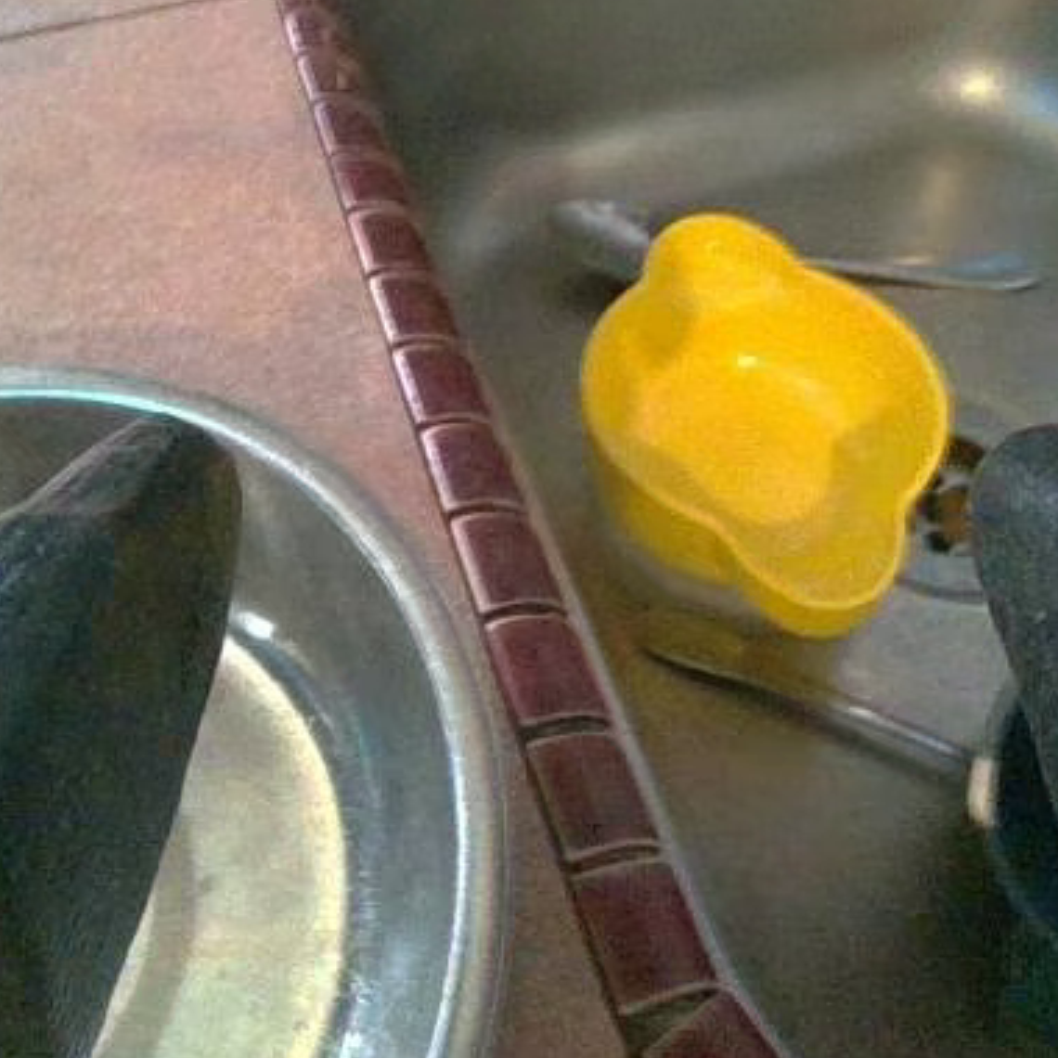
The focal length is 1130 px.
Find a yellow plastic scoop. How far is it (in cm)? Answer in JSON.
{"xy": [769, 410], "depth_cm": 36.7}
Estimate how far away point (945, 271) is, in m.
0.43
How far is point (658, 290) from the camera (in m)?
0.36
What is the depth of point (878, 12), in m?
0.44
